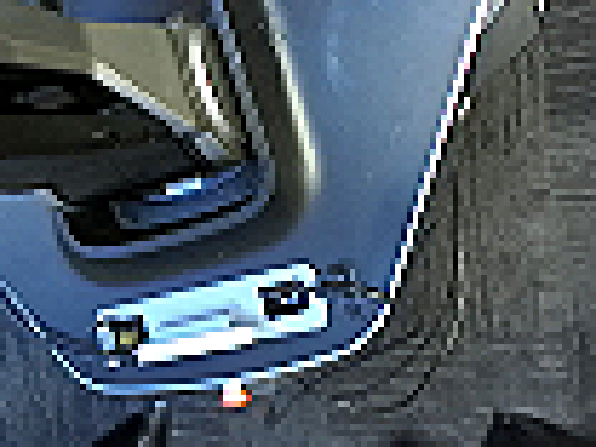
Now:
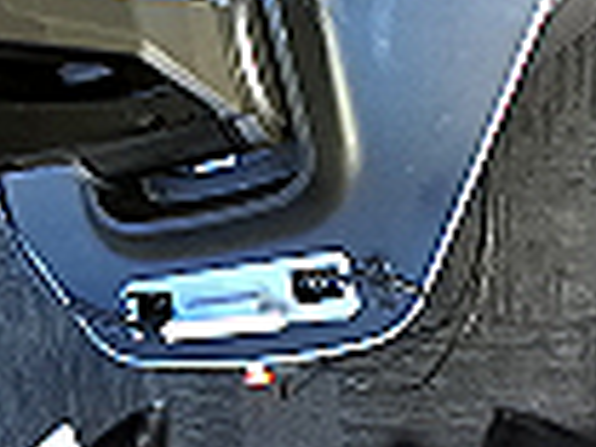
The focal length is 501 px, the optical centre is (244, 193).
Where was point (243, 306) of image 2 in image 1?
[214, 323]
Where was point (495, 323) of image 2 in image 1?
[477, 339]
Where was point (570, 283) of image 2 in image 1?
[546, 294]
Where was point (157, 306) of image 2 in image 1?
[130, 332]
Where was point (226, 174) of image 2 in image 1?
[193, 198]
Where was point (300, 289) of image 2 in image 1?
[270, 304]
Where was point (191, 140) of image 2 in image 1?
[152, 160]
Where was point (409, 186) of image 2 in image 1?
[368, 195]
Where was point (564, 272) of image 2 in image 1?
[539, 283]
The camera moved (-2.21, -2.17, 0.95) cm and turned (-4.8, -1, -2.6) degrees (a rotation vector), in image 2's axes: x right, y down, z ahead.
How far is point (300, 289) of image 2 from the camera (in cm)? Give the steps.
Same point in image 1: (270, 304)
Lens distortion: small
Without the rotation = (270, 304) rotated by (4.8, 1, 2.6) degrees = (274, 262)
Disparity in y = 262 - 289 = -27 px
Pixels from centre = 262 - 193 = 69 px
Depth = (focal length * move down - pixels from centre * move ahead) / disparity = (501 * (-2.17) - 69 * 0.95) / (-27) = (-1087.17 - 65.55) / (-27) = -1152.72 / (-27) = 42.7 cm
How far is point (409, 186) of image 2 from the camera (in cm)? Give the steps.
Same point in image 1: (368, 195)
Lens distortion: small
Without the rotation = (368, 195) rotated by (4.8, 1, 2.6) degrees = (378, 159)
Disparity in x = 378 - 409 = -31 px
Pixels from centre = 378 - 244 = 134 px
Depth = (focal length * move right - pixels from centre * move ahead) / disparity = (501 * (-2.21) - 134 * 0.95) / (-31) = (-1107.21 - 127.3) / (-31) = -1234.51 / (-31) = 39.8 cm
